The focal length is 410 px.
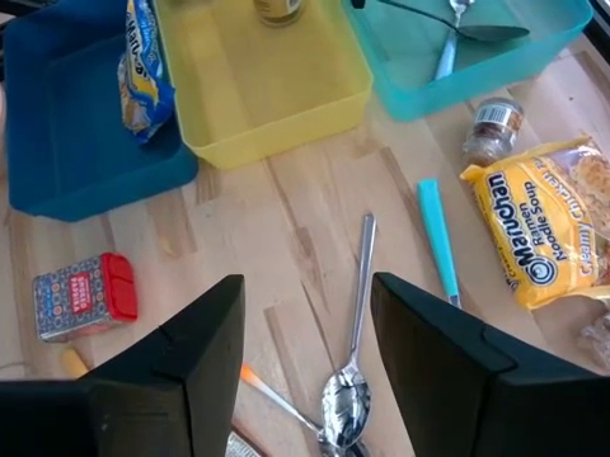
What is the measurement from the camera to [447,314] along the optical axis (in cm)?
8.5

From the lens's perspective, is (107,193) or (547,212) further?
(107,193)

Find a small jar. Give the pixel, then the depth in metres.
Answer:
[493,121], 0.381 metres

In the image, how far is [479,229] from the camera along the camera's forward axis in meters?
0.39

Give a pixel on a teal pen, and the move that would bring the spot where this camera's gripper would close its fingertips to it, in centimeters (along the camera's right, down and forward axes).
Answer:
[437, 241], offset (11.6, -0.6, 27.2)

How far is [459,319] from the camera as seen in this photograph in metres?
0.08

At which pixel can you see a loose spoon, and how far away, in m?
[352, 368], 0.362 m

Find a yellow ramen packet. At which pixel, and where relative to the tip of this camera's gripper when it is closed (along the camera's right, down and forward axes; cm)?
(566, 235), offset (20.4, -1.2, 23.2)

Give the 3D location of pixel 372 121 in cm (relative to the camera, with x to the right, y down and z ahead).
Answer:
(7.0, -11.3, 43.8)

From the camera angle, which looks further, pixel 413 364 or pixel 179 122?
pixel 179 122

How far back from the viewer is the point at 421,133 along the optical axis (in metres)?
0.43

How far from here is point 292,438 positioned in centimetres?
35.7

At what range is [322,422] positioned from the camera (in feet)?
1.17

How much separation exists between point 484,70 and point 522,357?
0.36 m

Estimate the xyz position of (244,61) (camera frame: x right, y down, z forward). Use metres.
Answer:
(-0.072, -0.197, 0.481)

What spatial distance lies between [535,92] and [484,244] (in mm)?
170

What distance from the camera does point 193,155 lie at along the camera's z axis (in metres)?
0.41

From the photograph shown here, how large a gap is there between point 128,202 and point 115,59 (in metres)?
0.21

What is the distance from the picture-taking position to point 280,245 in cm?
41.0

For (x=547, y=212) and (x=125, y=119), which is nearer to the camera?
(x=547, y=212)
